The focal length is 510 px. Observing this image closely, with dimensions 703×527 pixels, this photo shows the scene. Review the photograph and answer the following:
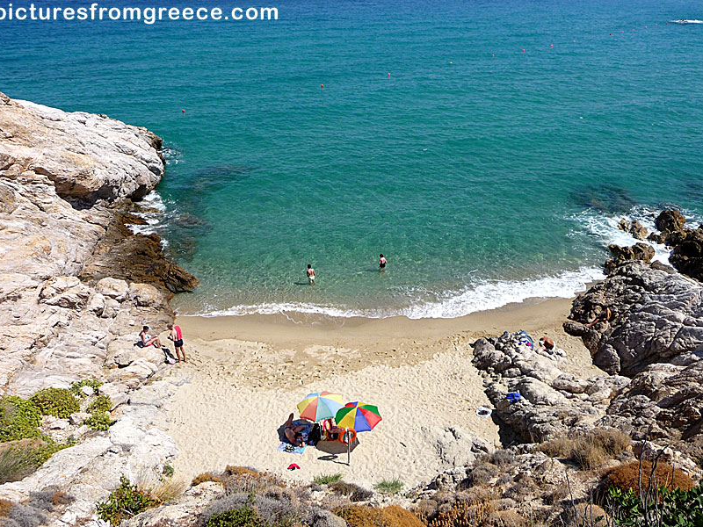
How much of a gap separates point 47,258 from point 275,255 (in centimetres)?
1039

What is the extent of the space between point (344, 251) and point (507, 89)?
33.4 metres

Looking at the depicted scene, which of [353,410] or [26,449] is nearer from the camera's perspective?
[26,449]

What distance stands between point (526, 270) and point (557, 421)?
12667 mm

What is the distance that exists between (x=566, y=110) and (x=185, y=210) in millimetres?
34298

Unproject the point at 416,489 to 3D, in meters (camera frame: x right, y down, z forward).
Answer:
(1.65, 5.76, 12.92)

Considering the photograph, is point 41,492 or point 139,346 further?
point 139,346

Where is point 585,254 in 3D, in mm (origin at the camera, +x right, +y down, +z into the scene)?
(12395, -488, 26735)

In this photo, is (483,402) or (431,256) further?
(431,256)

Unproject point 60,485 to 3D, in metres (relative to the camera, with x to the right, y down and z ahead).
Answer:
(-6.26, 4.77, 11.02)

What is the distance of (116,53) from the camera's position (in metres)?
65.2

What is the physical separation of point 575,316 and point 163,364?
16.9m

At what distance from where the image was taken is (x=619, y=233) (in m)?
28.3

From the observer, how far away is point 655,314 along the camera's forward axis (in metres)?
18.8

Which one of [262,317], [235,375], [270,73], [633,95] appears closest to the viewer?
[235,375]

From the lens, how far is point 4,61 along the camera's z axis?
6001 centimetres

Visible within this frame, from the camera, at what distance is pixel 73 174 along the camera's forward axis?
84.4 ft

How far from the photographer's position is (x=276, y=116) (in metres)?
45.3

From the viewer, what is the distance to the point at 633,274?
2281 centimetres

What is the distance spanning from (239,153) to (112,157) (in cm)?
1057

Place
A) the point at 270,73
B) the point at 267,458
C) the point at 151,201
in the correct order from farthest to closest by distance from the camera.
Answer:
the point at 270,73
the point at 151,201
the point at 267,458

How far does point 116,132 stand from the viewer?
1380 inches

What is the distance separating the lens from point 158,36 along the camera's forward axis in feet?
250
